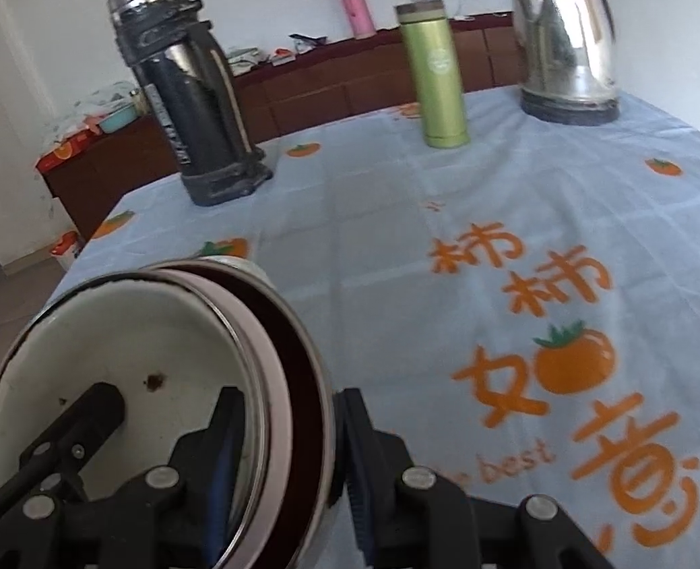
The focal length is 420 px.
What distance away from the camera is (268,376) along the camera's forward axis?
3.92 inches

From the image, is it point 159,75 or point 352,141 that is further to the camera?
point 352,141

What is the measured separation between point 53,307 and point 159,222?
471 mm

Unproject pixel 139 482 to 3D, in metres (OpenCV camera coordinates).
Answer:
(-0.041, 0.040, 0.068)

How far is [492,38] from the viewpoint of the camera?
181.1 centimetres

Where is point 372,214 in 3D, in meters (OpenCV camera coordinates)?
(0.023, -0.069, 0.406)

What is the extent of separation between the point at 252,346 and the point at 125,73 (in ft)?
9.292

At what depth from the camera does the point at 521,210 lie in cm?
35.1

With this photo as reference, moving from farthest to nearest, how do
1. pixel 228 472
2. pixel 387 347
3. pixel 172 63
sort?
pixel 172 63 → pixel 387 347 → pixel 228 472

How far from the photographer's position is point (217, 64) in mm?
422

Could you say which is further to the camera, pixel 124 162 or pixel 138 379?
pixel 124 162

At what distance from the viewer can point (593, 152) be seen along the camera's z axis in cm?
40.8

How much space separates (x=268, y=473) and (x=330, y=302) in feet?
0.765

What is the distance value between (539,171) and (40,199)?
3479mm

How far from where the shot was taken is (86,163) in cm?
208.7

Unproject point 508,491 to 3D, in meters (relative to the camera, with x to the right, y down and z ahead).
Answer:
(0.082, 0.100, 0.175)

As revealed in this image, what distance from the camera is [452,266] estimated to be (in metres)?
0.315

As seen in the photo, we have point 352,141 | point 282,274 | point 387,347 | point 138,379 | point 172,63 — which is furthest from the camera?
point 352,141

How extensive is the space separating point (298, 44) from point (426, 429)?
2424 mm

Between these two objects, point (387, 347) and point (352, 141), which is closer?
point (387, 347)

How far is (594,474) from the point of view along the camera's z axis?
6.50 inches

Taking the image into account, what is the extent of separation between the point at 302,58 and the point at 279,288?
78.66 inches

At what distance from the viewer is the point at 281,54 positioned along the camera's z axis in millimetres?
2072
